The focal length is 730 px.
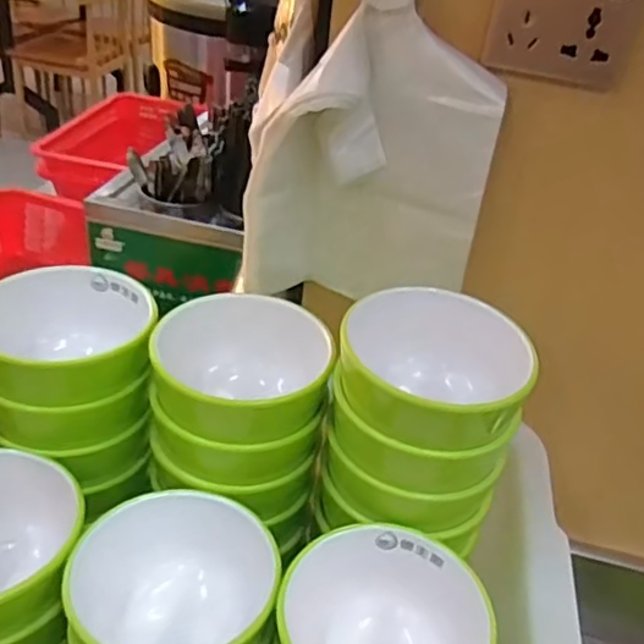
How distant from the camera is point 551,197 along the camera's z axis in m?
0.52

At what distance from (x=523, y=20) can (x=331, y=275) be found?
0.730 ft

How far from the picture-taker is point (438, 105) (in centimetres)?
47.3

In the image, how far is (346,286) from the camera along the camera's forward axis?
56.2 cm

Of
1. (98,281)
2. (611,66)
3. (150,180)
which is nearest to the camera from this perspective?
(611,66)

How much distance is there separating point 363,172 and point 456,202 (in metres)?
0.07

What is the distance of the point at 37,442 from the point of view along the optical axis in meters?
0.44

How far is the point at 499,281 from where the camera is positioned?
563mm

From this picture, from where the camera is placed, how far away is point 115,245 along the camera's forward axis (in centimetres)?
89.2

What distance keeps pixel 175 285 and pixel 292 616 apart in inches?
21.98

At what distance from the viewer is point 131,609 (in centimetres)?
41.3

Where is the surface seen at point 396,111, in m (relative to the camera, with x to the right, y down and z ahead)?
(0.050, -0.140, 0.485)

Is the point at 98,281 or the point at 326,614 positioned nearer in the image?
the point at 326,614

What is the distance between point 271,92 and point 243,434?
0.755ft

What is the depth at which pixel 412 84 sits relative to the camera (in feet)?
1.56

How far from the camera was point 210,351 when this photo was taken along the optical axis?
46.9cm

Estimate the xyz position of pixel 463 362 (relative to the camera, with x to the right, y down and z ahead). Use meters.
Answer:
(0.085, 0.024, 0.438)

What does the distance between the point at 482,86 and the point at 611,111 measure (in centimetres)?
9.2

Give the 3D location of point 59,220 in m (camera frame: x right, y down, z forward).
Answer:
(-0.408, -0.158, 1.147)

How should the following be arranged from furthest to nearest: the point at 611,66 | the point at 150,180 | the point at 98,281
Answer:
the point at 150,180 > the point at 98,281 > the point at 611,66

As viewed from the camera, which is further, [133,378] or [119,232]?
[119,232]

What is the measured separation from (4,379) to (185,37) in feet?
4.20
